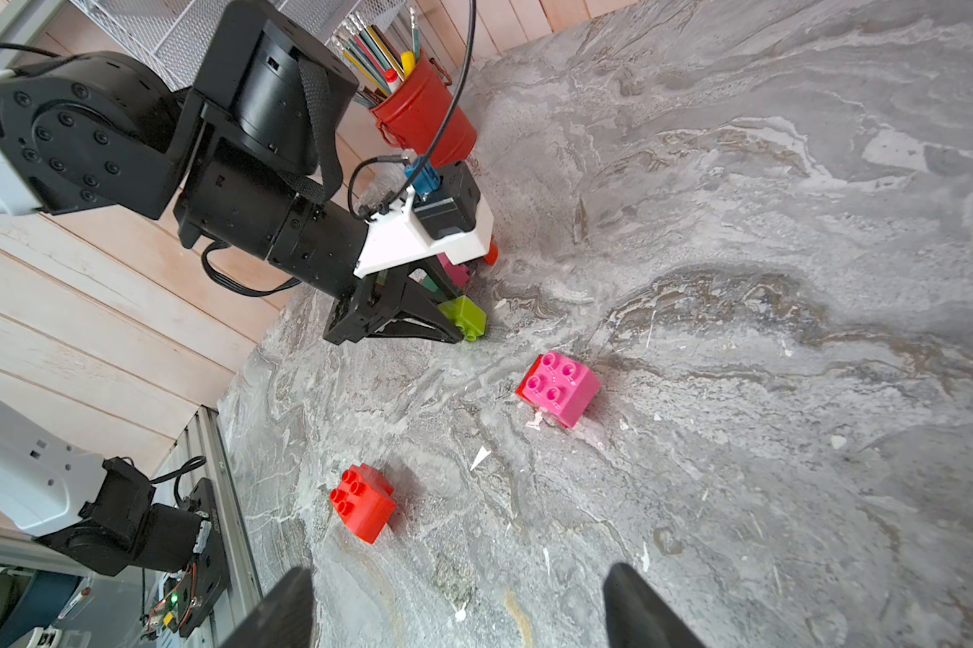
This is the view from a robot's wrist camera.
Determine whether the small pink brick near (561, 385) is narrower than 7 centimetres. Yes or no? Yes.
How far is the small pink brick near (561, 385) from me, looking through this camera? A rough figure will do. 25 centimetres.
